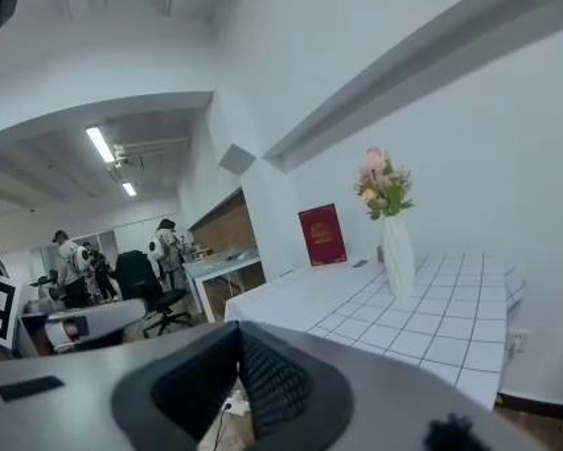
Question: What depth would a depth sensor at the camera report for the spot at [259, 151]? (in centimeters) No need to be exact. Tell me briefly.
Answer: The spot at [259, 151] appears at a camera distance of 136 cm.

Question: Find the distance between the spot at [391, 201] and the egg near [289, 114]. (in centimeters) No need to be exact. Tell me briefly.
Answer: This photo doesn't show any egg.

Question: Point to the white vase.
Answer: [394, 259]

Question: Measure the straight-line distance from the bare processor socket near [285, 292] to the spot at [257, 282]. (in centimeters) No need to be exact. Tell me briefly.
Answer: I can't tell, because I don't see any bare processor socket.

